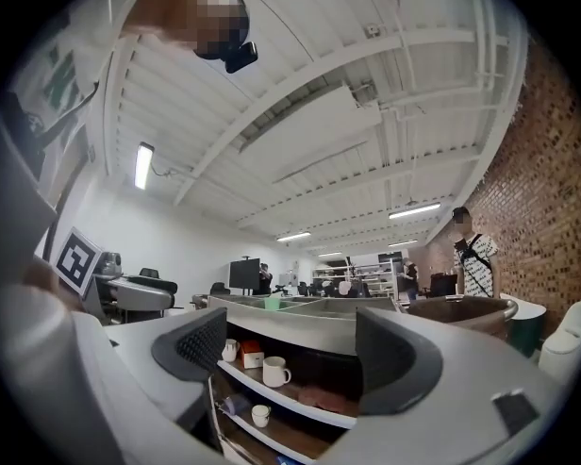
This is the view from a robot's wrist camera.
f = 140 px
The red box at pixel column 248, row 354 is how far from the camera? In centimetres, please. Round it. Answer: ~48 cm.
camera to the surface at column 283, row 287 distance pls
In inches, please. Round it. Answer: ~181 in.
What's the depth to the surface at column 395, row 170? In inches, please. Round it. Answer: ~78 in.
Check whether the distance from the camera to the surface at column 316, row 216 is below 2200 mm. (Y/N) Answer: N.
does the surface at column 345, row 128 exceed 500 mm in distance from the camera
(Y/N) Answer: Y.
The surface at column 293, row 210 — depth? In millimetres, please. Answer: ~3731 mm.
